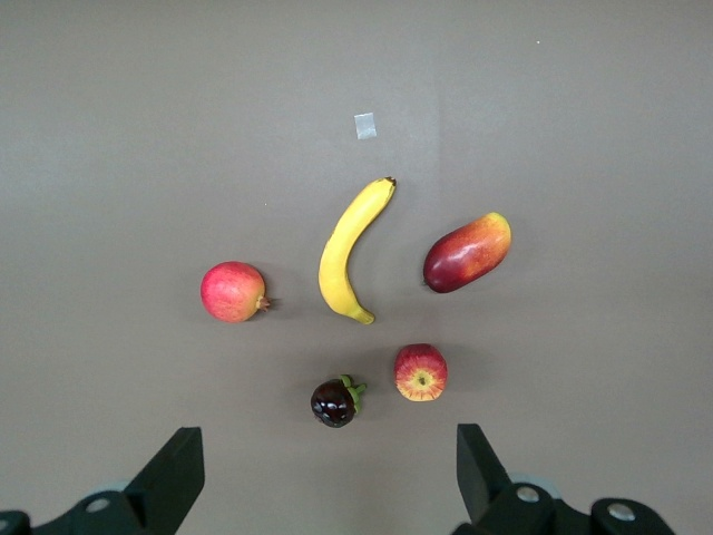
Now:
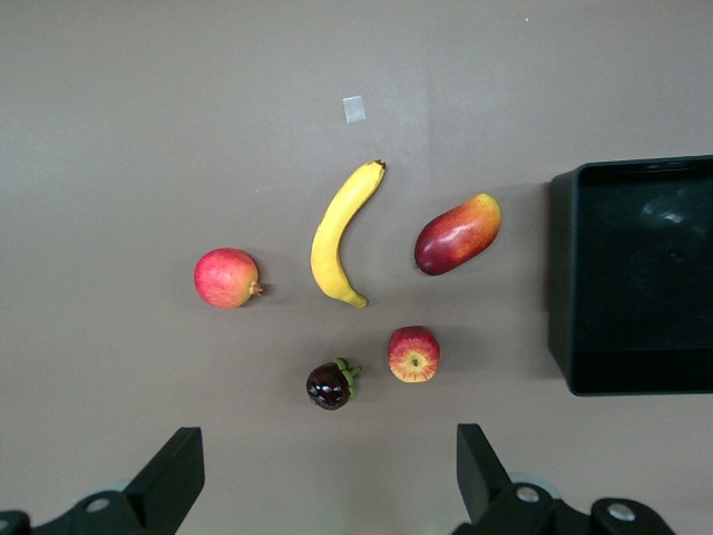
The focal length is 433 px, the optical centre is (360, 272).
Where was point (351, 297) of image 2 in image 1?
[358, 313]
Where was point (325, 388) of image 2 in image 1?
[330, 405]
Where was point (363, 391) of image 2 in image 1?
[369, 409]
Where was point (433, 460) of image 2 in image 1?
[438, 481]
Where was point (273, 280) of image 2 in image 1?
[280, 294]
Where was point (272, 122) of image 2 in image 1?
[283, 136]
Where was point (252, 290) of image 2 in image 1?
[259, 304]
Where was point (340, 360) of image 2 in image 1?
[345, 377]
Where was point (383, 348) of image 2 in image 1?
[390, 365]
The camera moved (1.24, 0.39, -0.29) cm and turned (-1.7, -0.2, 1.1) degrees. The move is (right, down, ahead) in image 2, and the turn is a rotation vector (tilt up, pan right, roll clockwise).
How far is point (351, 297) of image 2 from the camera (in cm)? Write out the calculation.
In image 1: (358, 313)
Lens distortion: small
With the camera's turn undone = (358, 313) rotated by (1.7, 0.2, -1.1) degrees = (360, 300)
Shift in x = 360 - 351 = 9 px, too small to triangulate
Estimated depth: about 56.3 cm
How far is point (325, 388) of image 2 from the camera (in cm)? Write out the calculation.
In image 1: (330, 405)
Lens distortion: small
With the camera's turn undone = (330, 405) rotated by (1.7, 0.2, -1.1) degrees = (334, 392)
Shift in x = 334 - 325 = 9 px, too small to triangulate
Estimated depth: about 55.3 cm
